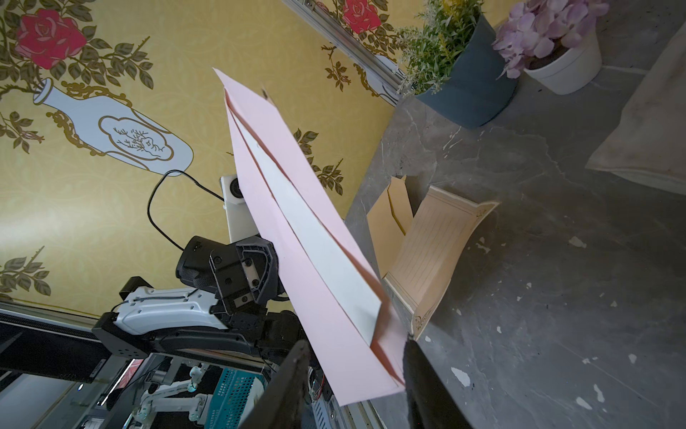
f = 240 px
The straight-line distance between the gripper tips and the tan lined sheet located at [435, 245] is 327 mm.
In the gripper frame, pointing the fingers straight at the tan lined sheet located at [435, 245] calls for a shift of 134 mm to the right and 127 mm down.
